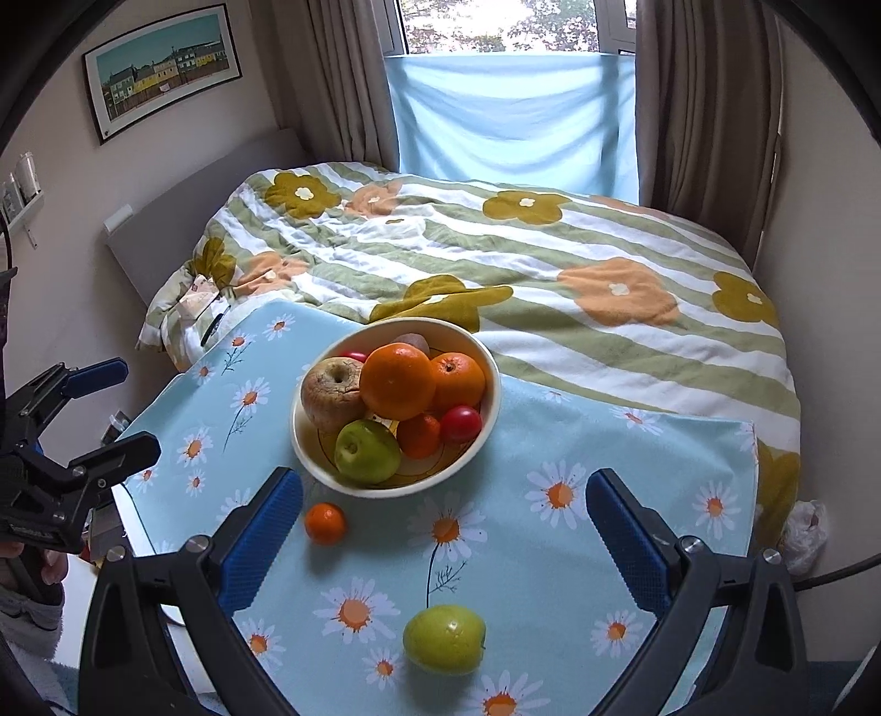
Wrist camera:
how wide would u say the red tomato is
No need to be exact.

About 34 mm

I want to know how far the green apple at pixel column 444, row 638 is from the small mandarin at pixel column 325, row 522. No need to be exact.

About 127 mm

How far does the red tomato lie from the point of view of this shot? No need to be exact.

About 266 mm

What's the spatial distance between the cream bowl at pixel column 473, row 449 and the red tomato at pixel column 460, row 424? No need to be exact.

About 24 mm

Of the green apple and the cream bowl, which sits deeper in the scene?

The cream bowl

